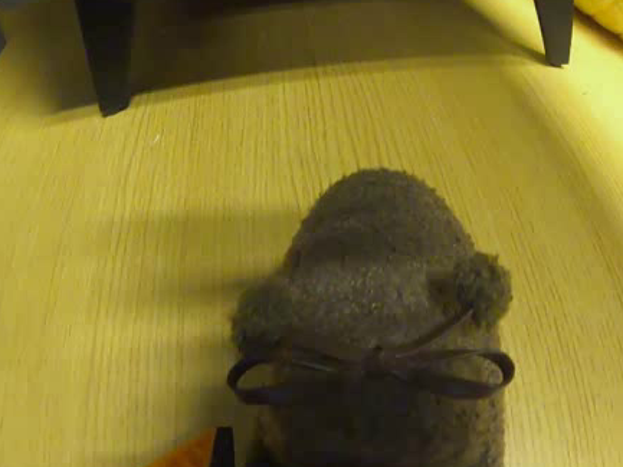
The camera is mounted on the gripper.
camera to the spot at pixel (560, 201) distance pls
I need it in mm. Roughly is fine.

242 millimetres

Where along the depth axis is the spot at pixel (276, 82), counting from the camera (mm)? Roughly is fine.

303 millimetres

Give me the range from the camera to the spot at pixel (374, 124). I need it in mm. Roughly is fine.

276 millimetres

Could you estimate how far the spot at pixel (187, 301) is from the camera (mm)? Roughly is fine.

214 millimetres

Tell me how far into the scene the spot at pixel (249, 275) sits, measured from the camera. I need it in mm. Roughly is fine.

222 millimetres

